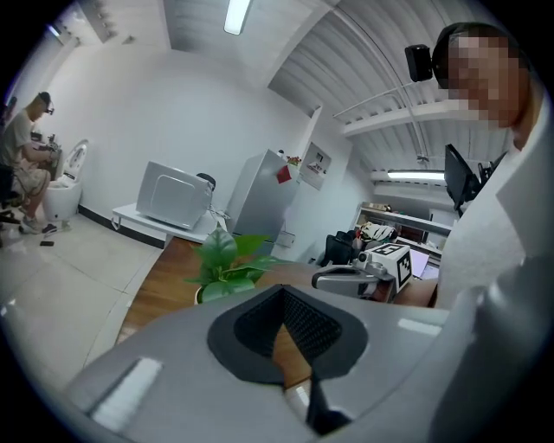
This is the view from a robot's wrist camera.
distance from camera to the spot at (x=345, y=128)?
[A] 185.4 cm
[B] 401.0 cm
[A] 185.4 cm
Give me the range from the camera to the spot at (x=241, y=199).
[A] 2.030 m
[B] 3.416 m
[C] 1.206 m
[C] 1.206 m
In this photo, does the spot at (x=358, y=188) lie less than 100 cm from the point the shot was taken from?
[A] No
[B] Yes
[A] No
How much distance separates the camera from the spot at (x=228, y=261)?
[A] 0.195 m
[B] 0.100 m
[A] 0.195 m
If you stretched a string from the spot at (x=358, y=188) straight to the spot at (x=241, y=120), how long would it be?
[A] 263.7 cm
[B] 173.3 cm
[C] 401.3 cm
[A] 263.7 cm
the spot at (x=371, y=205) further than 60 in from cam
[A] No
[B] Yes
[B] Yes
